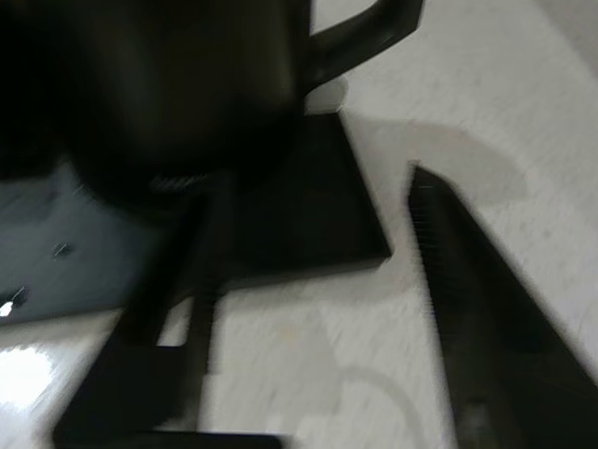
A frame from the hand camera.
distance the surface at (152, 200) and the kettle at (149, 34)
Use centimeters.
9.6
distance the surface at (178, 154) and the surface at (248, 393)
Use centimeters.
10.8
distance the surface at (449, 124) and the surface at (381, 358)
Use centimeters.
16.5
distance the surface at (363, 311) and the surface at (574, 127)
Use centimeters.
20.1
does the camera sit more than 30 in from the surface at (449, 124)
No.
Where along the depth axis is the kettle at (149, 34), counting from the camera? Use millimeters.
178
